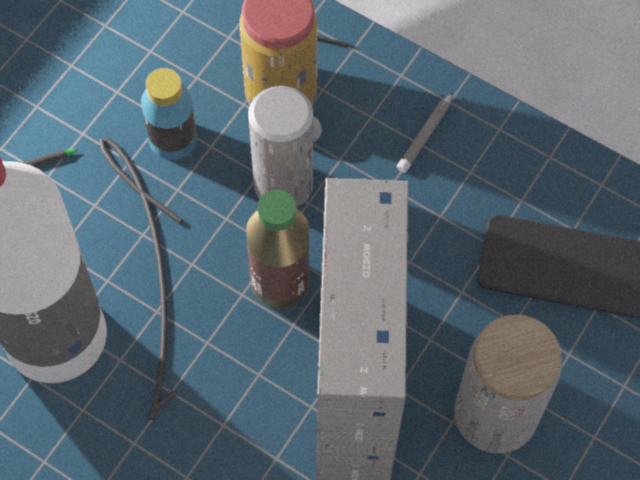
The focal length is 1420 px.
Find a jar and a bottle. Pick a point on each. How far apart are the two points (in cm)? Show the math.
Jar: pixel (279, 46), depth ≈ 120.1 cm
Bottle: pixel (278, 250), depth ≈ 113.5 cm
Offset across the image ≈ 17.2 cm
Depth offset = 120.1 - 113.5 = 6.6 cm
Total distance = sqrt(offset across the image^2 + depth offset^2) = sqrt(17.2^2 + 6.6^2) = 18.4 cm
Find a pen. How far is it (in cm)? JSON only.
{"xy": [424, 134], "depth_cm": 129.8}
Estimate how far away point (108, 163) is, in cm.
129.4
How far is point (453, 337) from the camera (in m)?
1.224
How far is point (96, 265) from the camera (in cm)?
125.1
